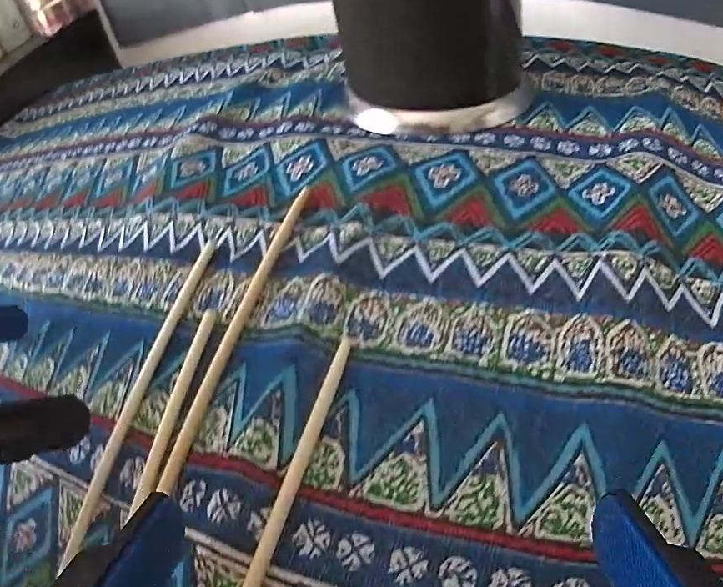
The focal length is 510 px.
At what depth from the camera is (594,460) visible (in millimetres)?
134

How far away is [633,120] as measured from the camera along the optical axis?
249 mm

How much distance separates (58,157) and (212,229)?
24.2 centimetres

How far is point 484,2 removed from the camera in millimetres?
222

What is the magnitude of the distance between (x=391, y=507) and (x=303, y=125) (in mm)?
233

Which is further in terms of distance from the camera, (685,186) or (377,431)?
(685,186)

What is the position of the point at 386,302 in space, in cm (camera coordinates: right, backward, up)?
(0.9, -19.0, -0.3)

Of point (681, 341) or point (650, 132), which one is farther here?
point (650, 132)

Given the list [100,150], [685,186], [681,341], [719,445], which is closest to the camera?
[719,445]

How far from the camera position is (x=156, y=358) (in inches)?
7.10

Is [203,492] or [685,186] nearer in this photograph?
[203,492]

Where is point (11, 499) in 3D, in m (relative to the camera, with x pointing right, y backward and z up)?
(-0.142, -0.159, -0.077)

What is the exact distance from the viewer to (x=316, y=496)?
14.3 cm

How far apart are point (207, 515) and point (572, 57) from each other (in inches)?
13.85

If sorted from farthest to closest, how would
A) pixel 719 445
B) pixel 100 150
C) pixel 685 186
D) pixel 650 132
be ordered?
pixel 100 150 → pixel 650 132 → pixel 685 186 → pixel 719 445

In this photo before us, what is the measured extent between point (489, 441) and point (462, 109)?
18.6 cm

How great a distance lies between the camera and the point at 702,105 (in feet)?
0.85

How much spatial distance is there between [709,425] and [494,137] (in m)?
0.18

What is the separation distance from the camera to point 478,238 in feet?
0.67

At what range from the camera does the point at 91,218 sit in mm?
281

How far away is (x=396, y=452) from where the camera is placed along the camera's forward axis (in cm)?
14.8

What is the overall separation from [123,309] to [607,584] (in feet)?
0.71

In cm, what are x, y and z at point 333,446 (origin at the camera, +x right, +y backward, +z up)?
(-0.9, -15.4, -4.7)
